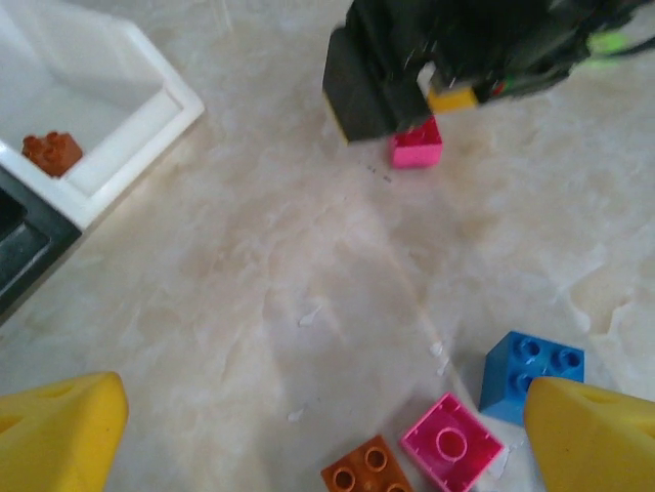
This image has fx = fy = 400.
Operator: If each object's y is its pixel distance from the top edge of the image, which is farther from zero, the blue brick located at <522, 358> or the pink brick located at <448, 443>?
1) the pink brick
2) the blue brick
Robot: 1
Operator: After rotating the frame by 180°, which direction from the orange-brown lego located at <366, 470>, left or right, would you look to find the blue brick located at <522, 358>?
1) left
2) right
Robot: 1
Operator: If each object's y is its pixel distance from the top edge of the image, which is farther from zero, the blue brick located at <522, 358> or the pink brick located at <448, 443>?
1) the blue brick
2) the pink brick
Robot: 2
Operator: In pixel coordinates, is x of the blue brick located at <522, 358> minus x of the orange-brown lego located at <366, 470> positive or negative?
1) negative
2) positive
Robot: 2
